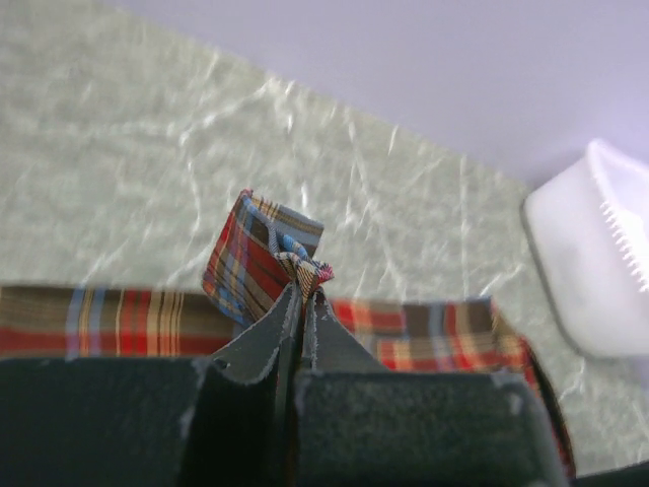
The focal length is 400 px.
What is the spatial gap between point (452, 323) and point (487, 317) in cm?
6.2

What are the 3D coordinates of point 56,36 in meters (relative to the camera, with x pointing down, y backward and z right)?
(-0.207, -0.386, -0.262)

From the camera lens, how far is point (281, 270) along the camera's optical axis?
0.540 feet

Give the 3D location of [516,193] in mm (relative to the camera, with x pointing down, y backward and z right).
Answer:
(-98, -733, 360)

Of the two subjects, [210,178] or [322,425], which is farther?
[210,178]

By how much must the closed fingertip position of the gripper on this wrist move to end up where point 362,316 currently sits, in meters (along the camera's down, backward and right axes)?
(0.054, -0.259, 0.047)

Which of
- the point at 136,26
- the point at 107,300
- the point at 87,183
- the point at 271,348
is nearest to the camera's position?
the point at 271,348

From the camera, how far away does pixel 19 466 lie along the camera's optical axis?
0.094ft

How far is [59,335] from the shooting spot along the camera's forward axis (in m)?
0.278

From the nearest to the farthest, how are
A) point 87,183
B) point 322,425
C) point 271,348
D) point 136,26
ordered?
point 322,425 → point 271,348 → point 87,183 → point 136,26

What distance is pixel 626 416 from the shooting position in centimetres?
60.5

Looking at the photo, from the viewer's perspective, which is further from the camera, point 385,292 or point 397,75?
point 397,75

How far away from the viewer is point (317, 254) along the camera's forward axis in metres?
0.436

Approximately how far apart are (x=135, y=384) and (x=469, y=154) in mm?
735

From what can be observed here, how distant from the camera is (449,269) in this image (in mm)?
539

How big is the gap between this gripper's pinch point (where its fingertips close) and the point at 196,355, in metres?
0.209

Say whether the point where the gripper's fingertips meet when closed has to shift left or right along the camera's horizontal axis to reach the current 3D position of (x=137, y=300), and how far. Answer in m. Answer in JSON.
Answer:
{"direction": "left", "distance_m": 0.138}

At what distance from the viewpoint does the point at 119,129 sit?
378 millimetres

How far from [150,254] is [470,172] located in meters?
0.539

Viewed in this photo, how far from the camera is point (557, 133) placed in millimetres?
654

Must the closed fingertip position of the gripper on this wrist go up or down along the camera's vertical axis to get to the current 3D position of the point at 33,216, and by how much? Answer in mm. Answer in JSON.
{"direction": "up", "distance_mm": 41}

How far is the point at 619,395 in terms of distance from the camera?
2.033ft

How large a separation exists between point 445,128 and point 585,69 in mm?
198

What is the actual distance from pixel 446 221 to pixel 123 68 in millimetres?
452

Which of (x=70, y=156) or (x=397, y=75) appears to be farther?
(x=397, y=75)

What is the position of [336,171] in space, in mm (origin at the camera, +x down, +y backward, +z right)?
(-94, -507, 17)

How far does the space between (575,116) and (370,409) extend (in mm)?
743
